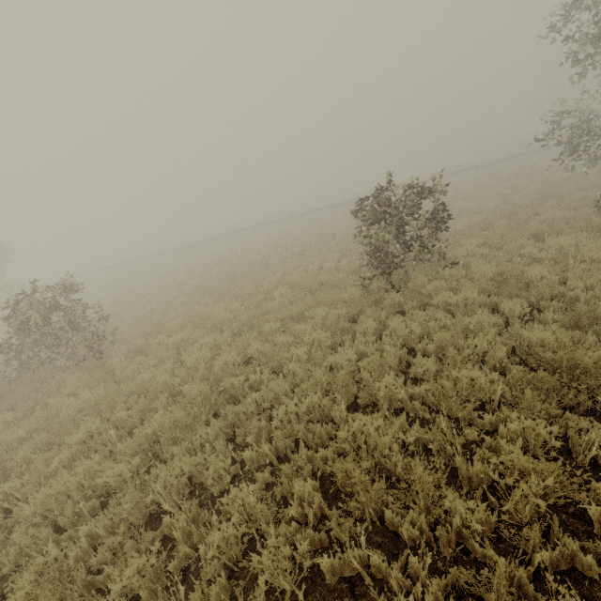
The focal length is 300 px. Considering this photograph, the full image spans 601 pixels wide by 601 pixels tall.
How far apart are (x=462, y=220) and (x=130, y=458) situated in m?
14.8

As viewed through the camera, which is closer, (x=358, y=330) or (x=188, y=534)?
(x=188, y=534)

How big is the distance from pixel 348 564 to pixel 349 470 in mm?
869

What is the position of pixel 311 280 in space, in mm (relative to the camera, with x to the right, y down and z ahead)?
(391, -731, 10875)

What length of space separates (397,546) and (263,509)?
1.57 metres

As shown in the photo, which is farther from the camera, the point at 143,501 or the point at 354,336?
the point at 354,336

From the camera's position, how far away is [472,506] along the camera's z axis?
10.1 ft

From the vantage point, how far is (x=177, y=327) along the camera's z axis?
33.6 feet

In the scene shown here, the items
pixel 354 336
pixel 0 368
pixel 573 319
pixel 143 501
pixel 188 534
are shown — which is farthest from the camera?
pixel 0 368

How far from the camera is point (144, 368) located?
27.2 ft

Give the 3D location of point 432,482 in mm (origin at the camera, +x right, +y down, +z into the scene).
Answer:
(1494, 2057, 3402)

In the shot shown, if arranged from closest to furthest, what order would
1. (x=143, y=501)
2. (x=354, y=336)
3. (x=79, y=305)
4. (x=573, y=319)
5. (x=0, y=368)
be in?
(x=143, y=501)
(x=573, y=319)
(x=354, y=336)
(x=79, y=305)
(x=0, y=368)

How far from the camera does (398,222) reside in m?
8.64

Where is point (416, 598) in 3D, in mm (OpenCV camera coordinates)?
(1029, 2645, 2666)

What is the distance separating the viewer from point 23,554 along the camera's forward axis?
3912 millimetres

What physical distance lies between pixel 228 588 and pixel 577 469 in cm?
415

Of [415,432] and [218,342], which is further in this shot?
[218,342]

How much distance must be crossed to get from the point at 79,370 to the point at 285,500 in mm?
8586

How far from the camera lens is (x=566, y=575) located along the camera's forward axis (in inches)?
107

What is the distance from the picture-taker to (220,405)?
5988 millimetres

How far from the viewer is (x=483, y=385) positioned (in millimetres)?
4387

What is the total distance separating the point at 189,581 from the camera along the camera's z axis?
3439 millimetres
